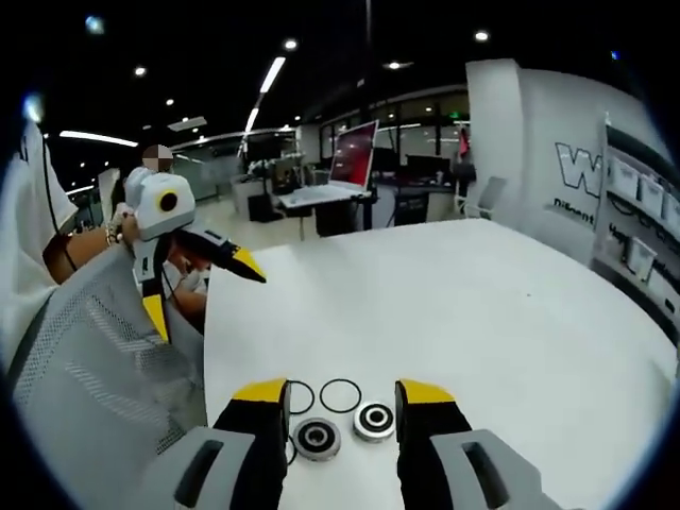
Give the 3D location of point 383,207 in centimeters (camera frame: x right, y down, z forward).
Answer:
(39.0, -61.5, 211.5)

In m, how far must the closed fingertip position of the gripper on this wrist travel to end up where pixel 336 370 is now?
0.131

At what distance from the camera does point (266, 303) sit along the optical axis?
14.24 inches

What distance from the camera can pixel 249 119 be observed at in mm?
3828

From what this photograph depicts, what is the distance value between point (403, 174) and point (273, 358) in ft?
8.467

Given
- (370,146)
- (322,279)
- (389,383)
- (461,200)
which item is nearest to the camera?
(389,383)

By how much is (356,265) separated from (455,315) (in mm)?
236

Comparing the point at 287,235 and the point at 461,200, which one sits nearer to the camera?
the point at 461,200

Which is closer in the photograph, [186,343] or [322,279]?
[186,343]

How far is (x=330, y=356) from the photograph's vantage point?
0.263 m

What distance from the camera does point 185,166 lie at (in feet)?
12.304

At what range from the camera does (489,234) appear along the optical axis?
74.9cm

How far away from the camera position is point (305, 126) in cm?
431.7

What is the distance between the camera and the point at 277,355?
0.261 metres

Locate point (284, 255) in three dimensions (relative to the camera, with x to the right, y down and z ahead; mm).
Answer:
(-144, -37, 538)

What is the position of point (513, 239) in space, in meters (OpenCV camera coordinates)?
(0.691, -0.126, 0.714)

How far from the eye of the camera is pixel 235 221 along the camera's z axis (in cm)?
357.1

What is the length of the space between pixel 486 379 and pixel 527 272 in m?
0.432

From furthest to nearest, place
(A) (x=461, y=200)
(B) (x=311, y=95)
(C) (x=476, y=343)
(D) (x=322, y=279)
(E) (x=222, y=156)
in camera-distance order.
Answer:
(E) (x=222, y=156), (B) (x=311, y=95), (A) (x=461, y=200), (D) (x=322, y=279), (C) (x=476, y=343)

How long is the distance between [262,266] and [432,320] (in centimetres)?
36.8

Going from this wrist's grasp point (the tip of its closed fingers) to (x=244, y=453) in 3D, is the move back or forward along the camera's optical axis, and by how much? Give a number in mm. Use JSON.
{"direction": "back", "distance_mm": 78}

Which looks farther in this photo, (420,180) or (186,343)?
(420,180)

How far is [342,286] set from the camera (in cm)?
41.0

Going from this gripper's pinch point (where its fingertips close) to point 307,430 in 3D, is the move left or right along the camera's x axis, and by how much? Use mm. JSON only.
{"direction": "left", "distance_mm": 35}

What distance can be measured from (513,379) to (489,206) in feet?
7.367

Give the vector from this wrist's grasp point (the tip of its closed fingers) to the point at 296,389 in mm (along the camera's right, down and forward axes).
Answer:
(-54, 68, 93)

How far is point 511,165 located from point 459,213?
0.834 meters
